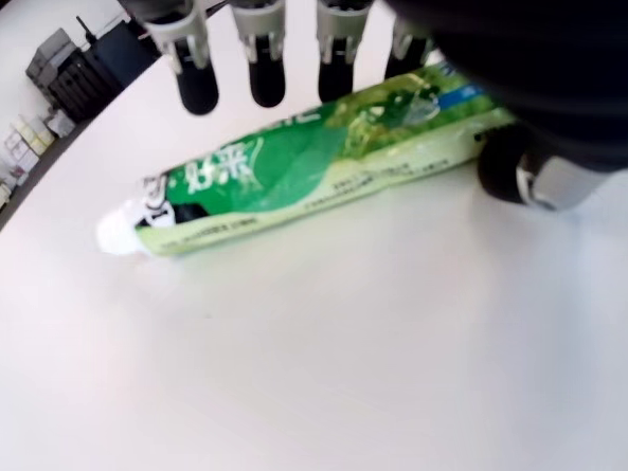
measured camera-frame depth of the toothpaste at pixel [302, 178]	13 cm
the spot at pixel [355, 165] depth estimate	13 cm
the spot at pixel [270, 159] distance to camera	13 cm
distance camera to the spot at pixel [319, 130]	13 cm
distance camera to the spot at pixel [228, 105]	25 cm
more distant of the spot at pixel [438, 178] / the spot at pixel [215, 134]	the spot at pixel [215, 134]
